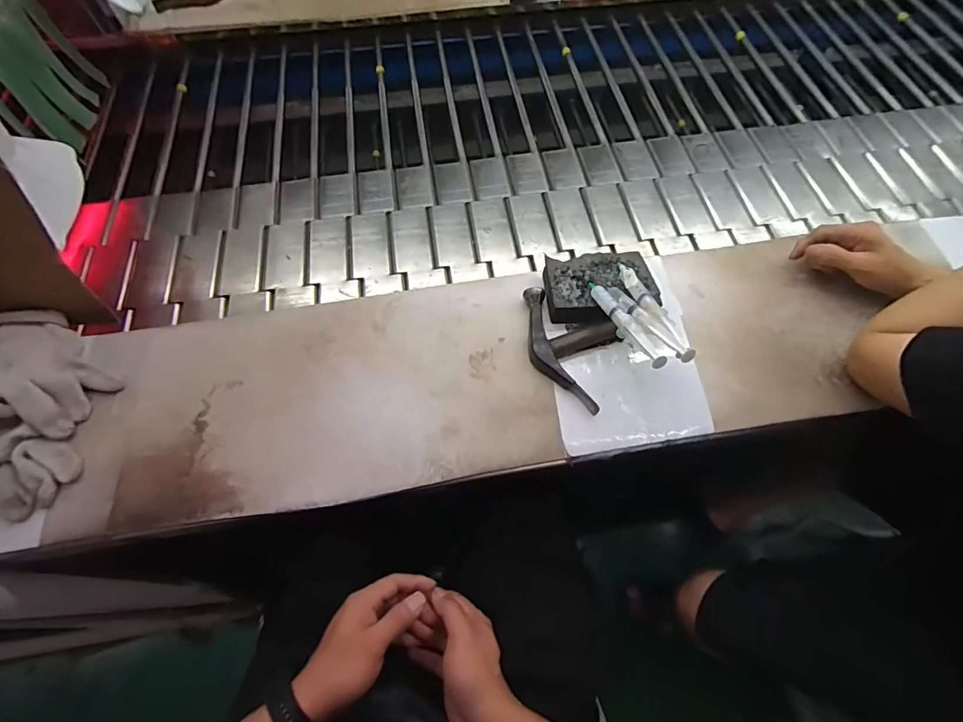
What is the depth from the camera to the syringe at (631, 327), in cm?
49.6
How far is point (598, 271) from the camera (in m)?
0.55
